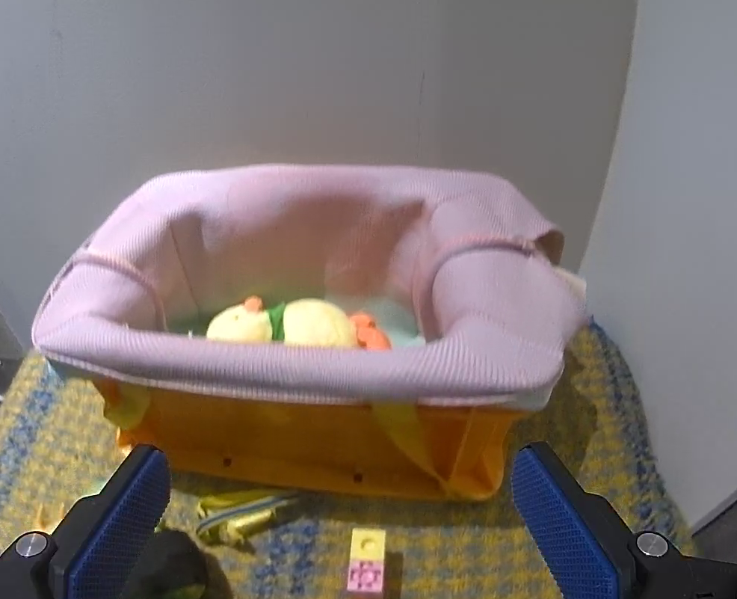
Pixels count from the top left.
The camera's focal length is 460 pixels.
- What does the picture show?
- A gripper faces an orange bin with a pink fabric liner and a yellow plush toy inside, set on a woven blue and yellow cloth with a few small items in front.
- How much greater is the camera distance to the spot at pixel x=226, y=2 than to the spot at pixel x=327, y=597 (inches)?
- 3.6 inches
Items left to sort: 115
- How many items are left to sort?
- 115 items
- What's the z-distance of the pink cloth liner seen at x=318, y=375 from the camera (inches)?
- 7.9 inches
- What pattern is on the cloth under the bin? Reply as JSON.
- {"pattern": "woven checks"}
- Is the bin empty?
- No, there is a soft toy in it.
